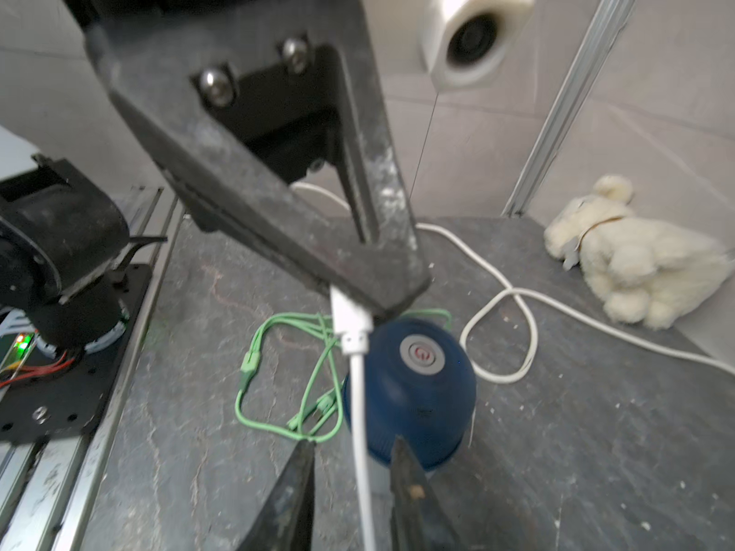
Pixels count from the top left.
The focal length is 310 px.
proximity winner the surface at (685, 99) vs the surface at (206, 24)	The surface at (206, 24).
the surface at (658, 390) depth (from camera)	0.37 m.
the surface at (436, 30) / the surface at (168, 274) distance	0.39 m.
est. distance the surface at (658, 390) to the surface at (685, 99)	0.42 m.
the surface at (168, 274) rearward offset from the surface at (245, 170)	0.31 m.
the surface at (529, 430) camera depth	0.30 m.
the surface at (436, 30) depth estimate	0.11 m.
